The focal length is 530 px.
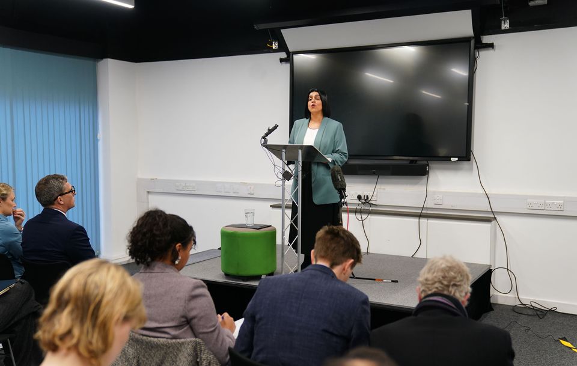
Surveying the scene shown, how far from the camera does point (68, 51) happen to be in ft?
19.2

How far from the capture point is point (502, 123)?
473 cm

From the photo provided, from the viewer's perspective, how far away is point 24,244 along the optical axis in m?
3.19

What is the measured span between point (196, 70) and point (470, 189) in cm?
342

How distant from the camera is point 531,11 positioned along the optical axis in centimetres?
459

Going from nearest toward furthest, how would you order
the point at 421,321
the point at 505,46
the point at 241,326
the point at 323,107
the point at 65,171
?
the point at 421,321 < the point at 241,326 < the point at 323,107 < the point at 505,46 < the point at 65,171

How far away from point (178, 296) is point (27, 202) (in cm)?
427

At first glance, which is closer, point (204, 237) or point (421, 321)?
point (421, 321)

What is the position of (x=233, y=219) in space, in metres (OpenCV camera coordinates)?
(-0.64, 0.42, 6.16)

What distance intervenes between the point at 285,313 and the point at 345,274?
1.23 ft

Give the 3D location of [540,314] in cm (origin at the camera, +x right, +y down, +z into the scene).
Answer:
(215, 112, 450)

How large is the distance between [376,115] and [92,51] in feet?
11.2

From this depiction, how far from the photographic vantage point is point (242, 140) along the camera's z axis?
6047 millimetres

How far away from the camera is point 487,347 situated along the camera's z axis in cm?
164

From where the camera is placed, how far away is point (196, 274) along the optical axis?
3936 millimetres

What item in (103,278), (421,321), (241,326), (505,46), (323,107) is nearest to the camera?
(103,278)

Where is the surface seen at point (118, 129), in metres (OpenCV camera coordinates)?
(-2.07, -0.65, 6.45)

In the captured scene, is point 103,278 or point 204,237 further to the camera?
point 204,237

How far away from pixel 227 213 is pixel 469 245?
9.03ft

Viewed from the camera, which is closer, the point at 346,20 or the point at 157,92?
the point at 346,20

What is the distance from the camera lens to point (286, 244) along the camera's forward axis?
5078 mm

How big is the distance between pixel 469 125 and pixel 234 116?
8.62 feet

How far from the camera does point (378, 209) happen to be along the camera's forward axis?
17.2 feet
